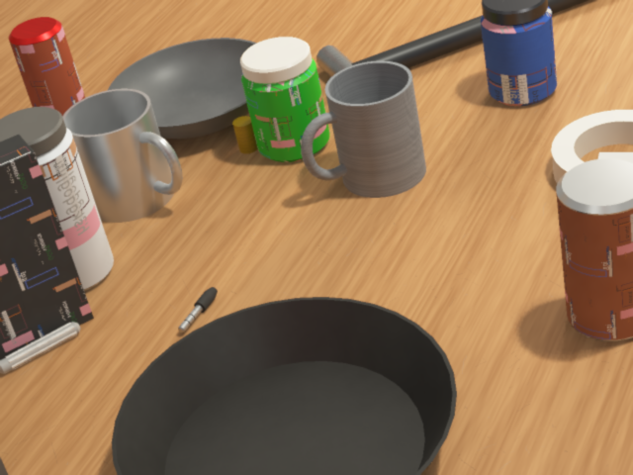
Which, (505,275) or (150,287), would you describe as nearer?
(505,275)

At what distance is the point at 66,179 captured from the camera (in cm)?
106.4

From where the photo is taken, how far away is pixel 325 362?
986mm

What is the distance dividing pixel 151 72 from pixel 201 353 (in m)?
0.488

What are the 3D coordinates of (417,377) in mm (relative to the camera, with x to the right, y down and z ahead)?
(73, 100, 932)

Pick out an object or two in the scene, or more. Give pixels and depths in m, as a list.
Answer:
- jar (283,97): 1.188 m
- mug (371,131): 1.120 m

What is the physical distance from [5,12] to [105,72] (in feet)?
0.869

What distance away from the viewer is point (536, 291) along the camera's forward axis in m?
1.016

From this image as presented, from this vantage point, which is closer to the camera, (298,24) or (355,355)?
(355,355)

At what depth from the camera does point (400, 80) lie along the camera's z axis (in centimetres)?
116.1

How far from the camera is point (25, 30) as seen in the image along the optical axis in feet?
4.138

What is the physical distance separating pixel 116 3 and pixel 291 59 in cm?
49.7

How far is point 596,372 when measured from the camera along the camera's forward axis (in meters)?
0.931

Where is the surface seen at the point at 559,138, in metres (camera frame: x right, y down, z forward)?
(0.213, -0.087, 1.142)

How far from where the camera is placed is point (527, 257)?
1052 mm

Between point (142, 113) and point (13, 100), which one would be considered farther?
point (13, 100)

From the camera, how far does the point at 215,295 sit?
1.076 metres

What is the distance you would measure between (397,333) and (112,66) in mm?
648
